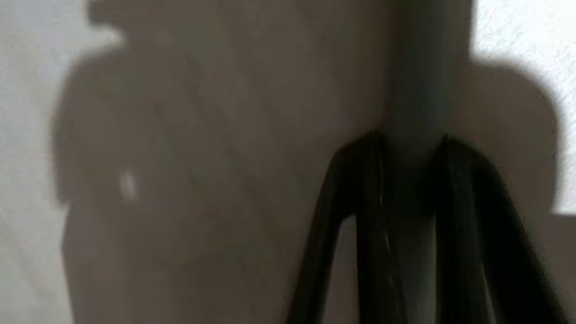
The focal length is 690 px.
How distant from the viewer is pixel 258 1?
110mm

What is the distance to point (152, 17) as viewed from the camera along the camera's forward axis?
113mm

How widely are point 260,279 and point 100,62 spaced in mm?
47

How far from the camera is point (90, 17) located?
0.11 meters

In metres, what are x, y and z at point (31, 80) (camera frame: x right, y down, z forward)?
(-0.042, -0.013, 0.118)

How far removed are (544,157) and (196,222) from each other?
6.1cm

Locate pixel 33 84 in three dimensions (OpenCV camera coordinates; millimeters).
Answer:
(-42, -13, 118)

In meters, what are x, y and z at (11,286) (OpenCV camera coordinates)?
(-0.051, 0.023, 0.132)

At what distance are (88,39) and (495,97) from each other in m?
0.07

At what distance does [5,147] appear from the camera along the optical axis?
123mm

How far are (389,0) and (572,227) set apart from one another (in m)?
0.05

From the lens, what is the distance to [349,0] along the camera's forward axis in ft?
0.36

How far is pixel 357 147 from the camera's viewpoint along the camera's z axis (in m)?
0.12

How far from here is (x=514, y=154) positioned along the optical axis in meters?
0.11

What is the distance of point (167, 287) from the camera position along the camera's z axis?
0.13 m

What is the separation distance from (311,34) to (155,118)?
3.0cm

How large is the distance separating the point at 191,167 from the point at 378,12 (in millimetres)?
41

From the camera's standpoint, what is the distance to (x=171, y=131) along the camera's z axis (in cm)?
11.9
